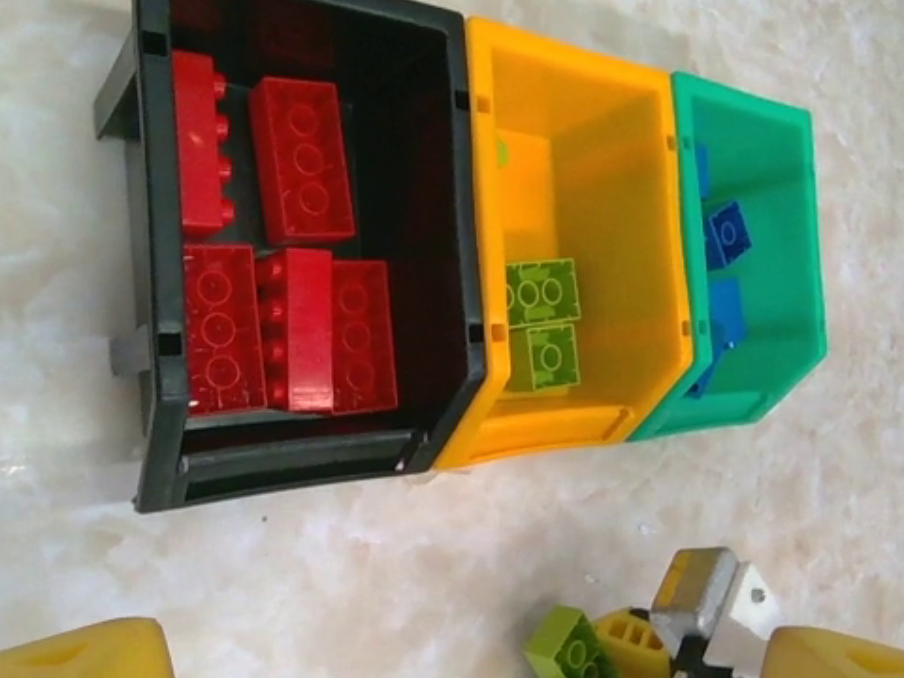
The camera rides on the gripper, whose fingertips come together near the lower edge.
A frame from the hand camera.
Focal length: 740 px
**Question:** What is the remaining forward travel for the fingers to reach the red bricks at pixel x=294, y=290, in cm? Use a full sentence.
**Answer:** The axial distance from the jaws to the red bricks at pixel x=294, y=290 is 20.5 cm.

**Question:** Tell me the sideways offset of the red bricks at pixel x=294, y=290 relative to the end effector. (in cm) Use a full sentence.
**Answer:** Laterally, the red bricks at pixel x=294, y=290 lie away from the gripper tips by 6.6 cm to the left.

